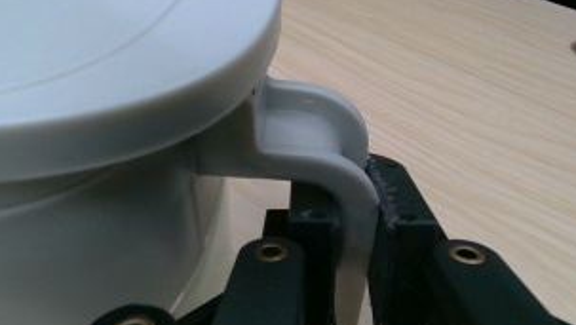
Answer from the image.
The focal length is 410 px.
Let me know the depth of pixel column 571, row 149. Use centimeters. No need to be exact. 22 centimeters
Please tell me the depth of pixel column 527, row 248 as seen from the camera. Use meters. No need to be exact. 0.17 meters
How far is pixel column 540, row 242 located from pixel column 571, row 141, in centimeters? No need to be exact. 9 centimeters
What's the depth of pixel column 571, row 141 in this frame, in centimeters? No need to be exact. 23 centimeters
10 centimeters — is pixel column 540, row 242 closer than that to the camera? No
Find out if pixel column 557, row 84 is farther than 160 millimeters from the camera Yes
